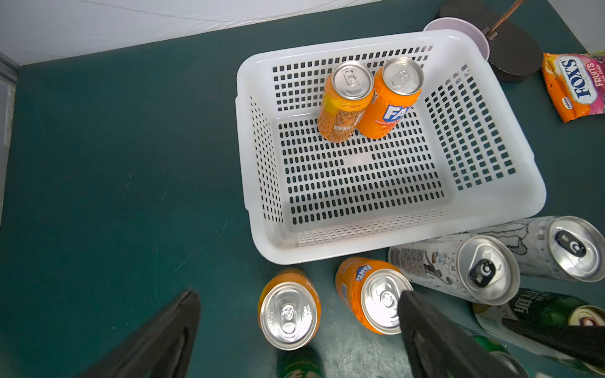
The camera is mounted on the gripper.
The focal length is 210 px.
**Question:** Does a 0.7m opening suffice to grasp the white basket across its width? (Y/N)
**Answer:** Y

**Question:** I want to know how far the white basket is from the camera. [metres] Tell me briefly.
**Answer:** From the lens, the white basket is about 0.238m away.

